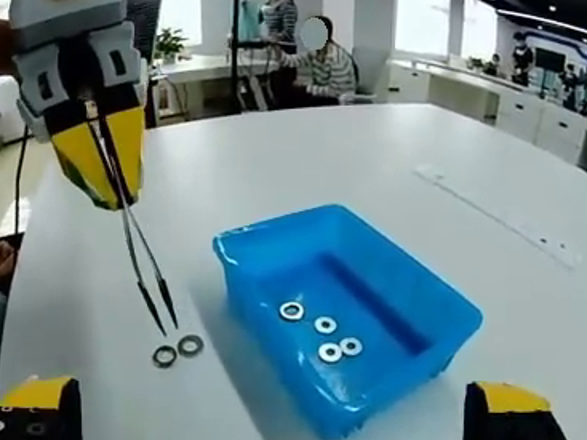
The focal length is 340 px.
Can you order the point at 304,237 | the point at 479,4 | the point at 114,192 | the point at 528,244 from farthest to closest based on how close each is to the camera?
the point at 479,4, the point at 528,244, the point at 304,237, the point at 114,192

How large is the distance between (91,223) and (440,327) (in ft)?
1.264

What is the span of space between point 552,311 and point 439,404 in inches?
7.01

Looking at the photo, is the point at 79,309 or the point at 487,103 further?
the point at 487,103

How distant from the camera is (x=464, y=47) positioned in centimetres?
496.6

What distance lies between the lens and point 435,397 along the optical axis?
7.51 inches

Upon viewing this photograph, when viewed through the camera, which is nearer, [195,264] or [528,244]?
[195,264]

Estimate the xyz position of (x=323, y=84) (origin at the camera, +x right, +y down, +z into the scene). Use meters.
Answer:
(0.215, -0.937, 2.196)

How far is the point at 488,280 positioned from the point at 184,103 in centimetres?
304.3

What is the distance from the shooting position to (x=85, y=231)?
0.345 metres

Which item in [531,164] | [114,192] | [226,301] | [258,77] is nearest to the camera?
[114,192]

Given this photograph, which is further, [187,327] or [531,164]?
[531,164]

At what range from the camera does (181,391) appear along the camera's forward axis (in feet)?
0.625

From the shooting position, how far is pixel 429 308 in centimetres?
22.3

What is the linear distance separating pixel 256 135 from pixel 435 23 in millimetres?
5569

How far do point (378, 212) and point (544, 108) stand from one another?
2.403 m

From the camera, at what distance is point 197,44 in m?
3.750

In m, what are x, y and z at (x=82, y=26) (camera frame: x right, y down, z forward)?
(-0.129, -0.123, 0.155)

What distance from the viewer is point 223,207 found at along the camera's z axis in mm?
403

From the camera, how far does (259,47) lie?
1810 mm

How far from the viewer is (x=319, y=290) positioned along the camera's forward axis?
0.914ft

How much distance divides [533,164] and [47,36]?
0.888 m

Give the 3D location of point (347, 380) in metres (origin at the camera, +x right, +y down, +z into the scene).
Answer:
(0.037, 0.105, 0.203)
